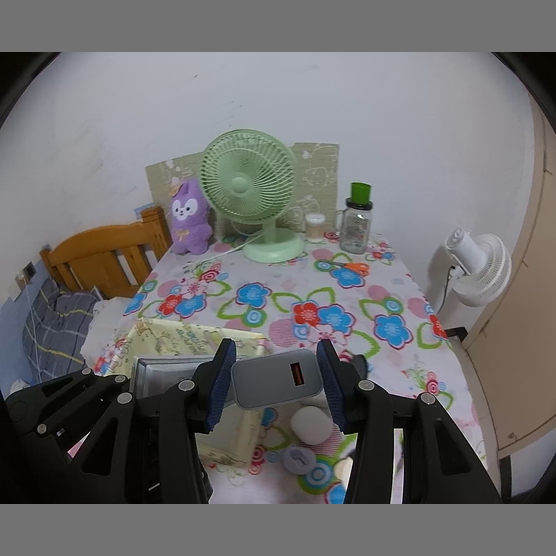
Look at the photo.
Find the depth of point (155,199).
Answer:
59.5 centimetres
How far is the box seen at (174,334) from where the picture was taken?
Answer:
27.8 centimetres
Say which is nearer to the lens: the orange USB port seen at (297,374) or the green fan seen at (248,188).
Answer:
The orange USB port
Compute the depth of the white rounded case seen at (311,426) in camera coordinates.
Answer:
23.1 centimetres
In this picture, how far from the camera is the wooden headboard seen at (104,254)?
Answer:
68.2 centimetres
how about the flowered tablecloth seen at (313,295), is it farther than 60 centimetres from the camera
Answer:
No
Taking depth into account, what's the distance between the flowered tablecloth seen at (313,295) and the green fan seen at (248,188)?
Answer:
25.5 centimetres
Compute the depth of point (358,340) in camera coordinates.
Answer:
34.8 centimetres
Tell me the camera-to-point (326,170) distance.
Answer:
54.7 centimetres
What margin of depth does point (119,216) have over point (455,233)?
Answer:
9.3 centimetres
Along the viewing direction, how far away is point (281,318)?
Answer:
39.9 centimetres
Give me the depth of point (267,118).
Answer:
44.8 centimetres
